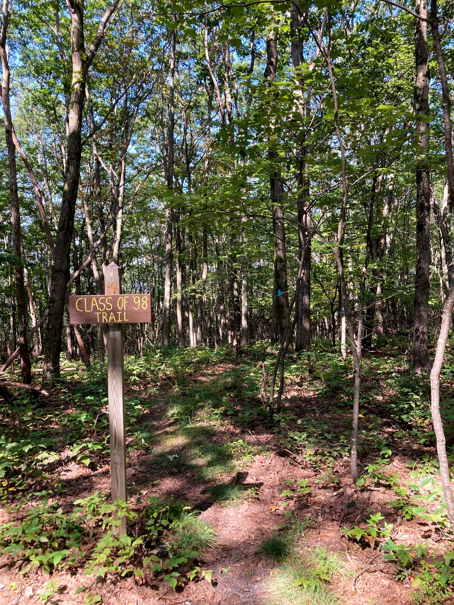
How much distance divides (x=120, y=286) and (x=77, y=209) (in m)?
17.6

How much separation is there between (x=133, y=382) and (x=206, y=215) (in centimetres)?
549

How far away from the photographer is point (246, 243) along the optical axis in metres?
12.0

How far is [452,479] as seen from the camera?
10.5ft

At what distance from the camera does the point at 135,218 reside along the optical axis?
154 inches

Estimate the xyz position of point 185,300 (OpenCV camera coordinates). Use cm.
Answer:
(-221, -10, 1658)

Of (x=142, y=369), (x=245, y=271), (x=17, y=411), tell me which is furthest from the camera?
(x=245, y=271)

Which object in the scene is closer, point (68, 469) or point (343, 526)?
point (343, 526)

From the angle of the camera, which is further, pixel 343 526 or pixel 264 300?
pixel 264 300

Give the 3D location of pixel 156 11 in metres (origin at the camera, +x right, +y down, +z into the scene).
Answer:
(-2.14, -8.90, 9.60)

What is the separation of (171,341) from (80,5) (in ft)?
80.6

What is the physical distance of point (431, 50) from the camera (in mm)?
6816

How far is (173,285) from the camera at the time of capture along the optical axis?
21281 mm

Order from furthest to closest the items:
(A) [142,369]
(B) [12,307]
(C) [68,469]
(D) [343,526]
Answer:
(B) [12,307]
(A) [142,369]
(C) [68,469]
(D) [343,526]

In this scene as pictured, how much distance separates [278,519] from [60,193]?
20234 mm

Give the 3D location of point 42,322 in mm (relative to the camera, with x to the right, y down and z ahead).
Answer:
(-3796, 401, 6469)

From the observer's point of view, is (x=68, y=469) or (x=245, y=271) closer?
(x=68, y=469)

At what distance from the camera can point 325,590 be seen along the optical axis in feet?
7.86

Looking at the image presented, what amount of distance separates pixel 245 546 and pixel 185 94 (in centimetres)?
1743

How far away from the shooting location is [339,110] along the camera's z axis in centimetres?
354

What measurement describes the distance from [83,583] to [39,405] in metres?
4.23

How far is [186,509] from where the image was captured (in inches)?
133

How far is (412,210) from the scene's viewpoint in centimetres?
1753
